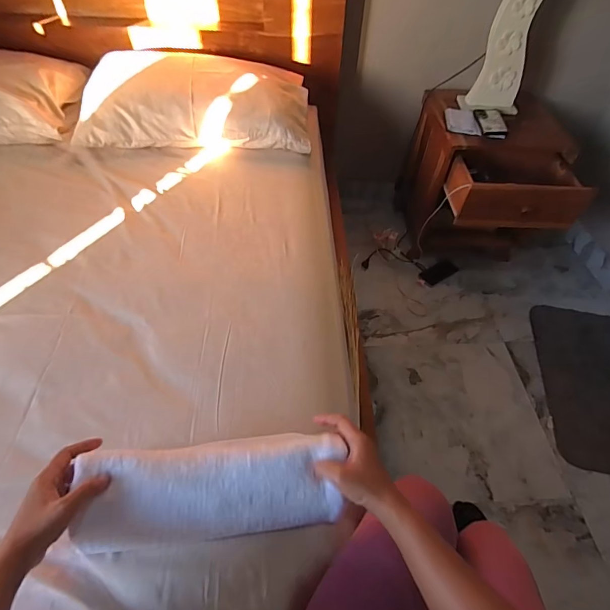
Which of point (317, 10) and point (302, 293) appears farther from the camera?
point (317, 10)

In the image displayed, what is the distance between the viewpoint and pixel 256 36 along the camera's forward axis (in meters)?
1.310

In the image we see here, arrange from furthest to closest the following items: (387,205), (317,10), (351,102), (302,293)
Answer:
(387,205), (351,102), (317,10), (302,293)

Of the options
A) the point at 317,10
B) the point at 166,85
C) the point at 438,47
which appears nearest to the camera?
the point at 166,85

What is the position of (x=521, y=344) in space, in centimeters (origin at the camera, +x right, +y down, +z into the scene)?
(76.8, 13.9, 139.6)

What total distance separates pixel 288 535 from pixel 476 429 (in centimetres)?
81.6

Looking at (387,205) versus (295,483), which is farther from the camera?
(387,205)

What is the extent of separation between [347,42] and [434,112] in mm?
408

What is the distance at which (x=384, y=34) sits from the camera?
1404mm

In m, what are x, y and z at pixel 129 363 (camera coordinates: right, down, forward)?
(-0.308, 0.104, 0.694)

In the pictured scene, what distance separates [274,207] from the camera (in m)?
0.994

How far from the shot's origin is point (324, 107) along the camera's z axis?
145.0 centimetres

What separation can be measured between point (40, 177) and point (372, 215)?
1.408 metres

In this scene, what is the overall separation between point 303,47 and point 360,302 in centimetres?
89.3

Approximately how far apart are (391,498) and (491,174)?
49.87 inches

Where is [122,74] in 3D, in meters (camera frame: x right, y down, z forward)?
(-0.553, -0.698, 1.201)

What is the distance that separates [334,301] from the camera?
828 mm

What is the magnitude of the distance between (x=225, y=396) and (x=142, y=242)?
1.447 feet

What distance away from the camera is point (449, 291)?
5.071ft

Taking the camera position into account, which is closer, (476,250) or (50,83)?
(50,83)

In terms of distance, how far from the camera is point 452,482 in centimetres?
106.1

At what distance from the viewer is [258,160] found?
112.4cm

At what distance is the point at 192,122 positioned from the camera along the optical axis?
1104mm
